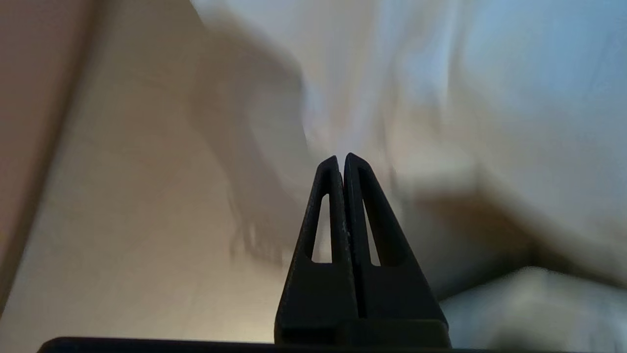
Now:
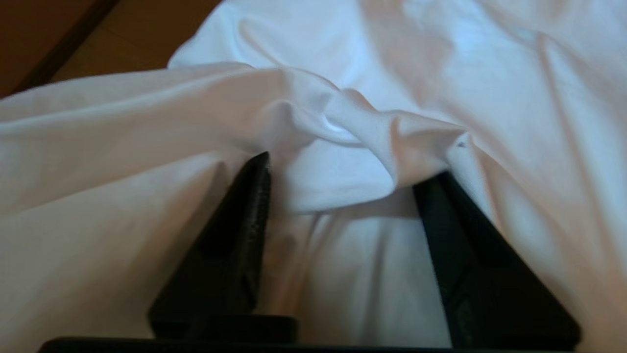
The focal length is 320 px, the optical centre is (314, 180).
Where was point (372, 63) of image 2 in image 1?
out of view
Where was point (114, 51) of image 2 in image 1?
out of view
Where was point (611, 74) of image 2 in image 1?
out of view
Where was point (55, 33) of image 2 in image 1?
out of view
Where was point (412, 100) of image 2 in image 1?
out of view
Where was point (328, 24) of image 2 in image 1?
out of view
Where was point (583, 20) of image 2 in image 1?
out of view
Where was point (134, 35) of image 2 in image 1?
out of view
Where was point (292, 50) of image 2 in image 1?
out of view
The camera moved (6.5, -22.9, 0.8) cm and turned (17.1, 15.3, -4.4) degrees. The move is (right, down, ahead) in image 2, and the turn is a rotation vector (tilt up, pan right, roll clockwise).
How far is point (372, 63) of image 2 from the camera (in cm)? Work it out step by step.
Same point in image 1: out of view, so can't triangulate
Depth by eye ≈ 17.8 cm
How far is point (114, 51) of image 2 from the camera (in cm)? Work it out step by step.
Same point in image 1: out of view, so can't triangulate
Depth by eye ≈ 85.1 cm
